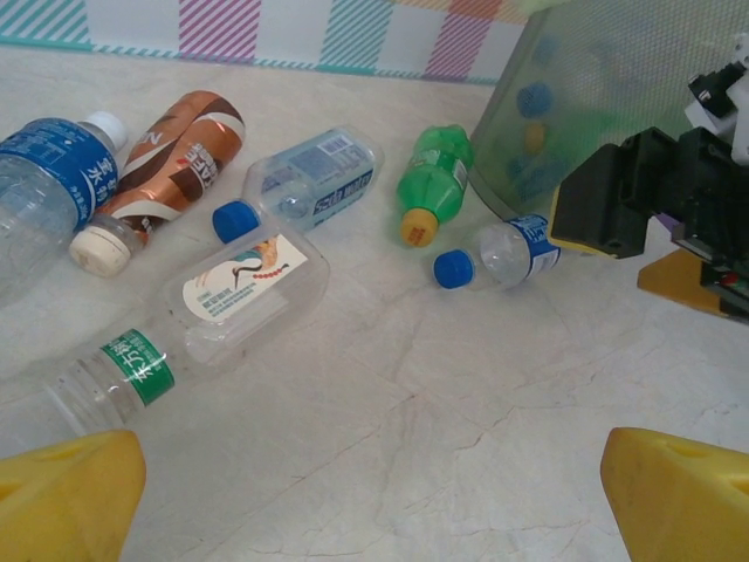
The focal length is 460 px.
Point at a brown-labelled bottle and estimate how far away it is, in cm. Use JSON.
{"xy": [176, 163], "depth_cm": 31.9}
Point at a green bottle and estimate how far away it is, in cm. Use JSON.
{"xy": [433, 184], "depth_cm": 39.8}
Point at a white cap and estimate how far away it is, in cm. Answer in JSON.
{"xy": [100, 252], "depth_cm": 28.4}
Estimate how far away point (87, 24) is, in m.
0.461
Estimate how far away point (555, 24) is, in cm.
39.1
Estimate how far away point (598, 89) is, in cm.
37.5
